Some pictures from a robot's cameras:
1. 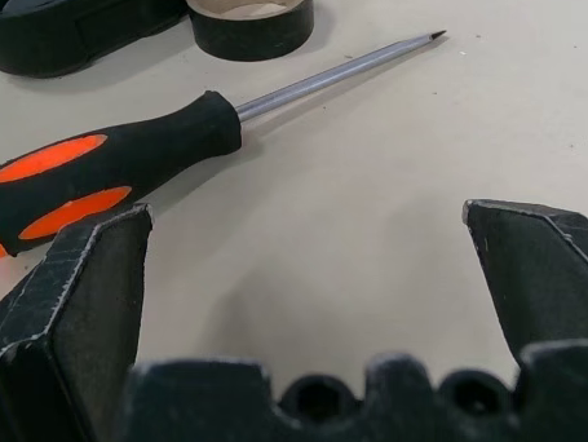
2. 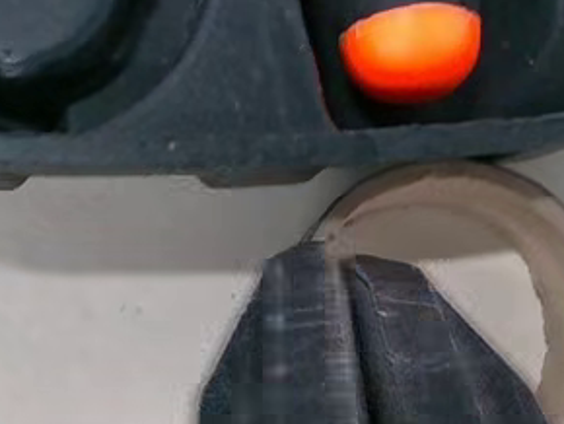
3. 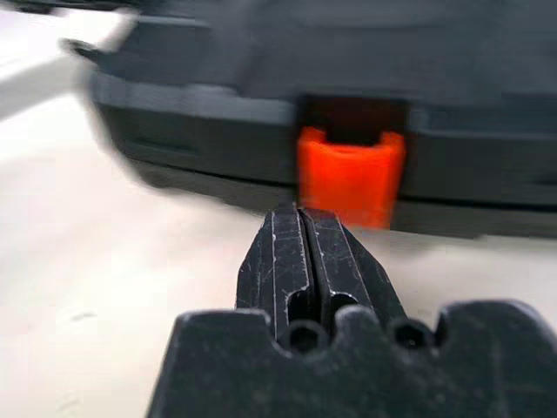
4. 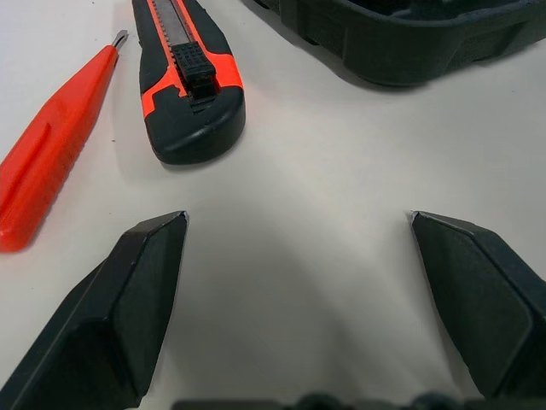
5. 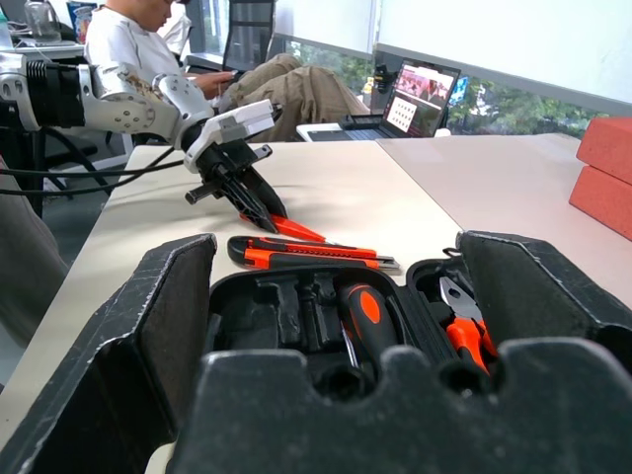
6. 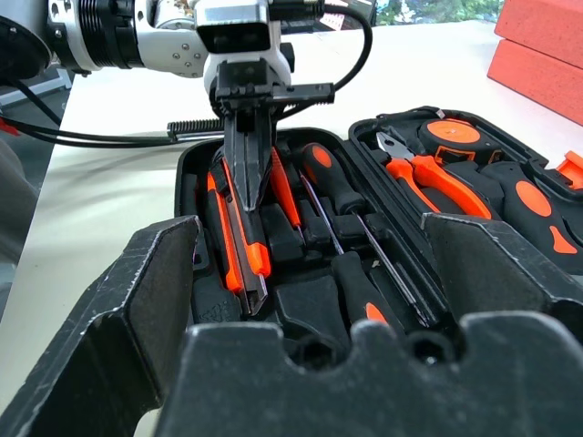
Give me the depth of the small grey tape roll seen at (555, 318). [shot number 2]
13.5 cm or so.

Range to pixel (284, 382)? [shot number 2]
The depth is 6.9 cm.

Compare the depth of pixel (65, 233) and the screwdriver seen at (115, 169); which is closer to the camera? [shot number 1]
Going with pixel (65, 233).

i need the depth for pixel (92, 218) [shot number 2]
About 12.8 cm from the camera.

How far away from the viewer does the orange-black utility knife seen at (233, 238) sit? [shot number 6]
Its depth is about 23.6 cm.

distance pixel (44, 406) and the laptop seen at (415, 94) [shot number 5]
Best guess: 105.7 cm.

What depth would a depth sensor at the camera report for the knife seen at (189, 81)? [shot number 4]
Maybe 11.5 cm.

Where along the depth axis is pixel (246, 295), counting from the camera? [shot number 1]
Somewhere near 13.4 cm.

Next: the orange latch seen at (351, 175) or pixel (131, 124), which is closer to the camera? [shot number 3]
Should be the orange latch seen at (351, 175).

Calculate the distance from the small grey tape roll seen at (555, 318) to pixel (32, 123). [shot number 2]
I'd say 9.4 cm.

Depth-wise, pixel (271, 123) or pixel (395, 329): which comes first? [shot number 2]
Pixel (395, 329) is nearer the lens.

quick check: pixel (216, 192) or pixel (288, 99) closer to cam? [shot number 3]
pixel (288, 99)

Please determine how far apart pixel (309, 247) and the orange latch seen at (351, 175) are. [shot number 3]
3.2 cm

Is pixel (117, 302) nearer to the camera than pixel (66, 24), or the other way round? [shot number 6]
It's pixel (117, 302).

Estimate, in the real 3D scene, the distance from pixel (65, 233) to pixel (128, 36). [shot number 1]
15.9 cm

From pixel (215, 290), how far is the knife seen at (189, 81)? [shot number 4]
That's roughly 7.0 cm.

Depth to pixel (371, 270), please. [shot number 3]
Close to 7.0 cm.

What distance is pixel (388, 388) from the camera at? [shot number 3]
Approximately 4.7 cm.

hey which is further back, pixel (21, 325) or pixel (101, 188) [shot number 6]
My answer is pixel (101, 188).

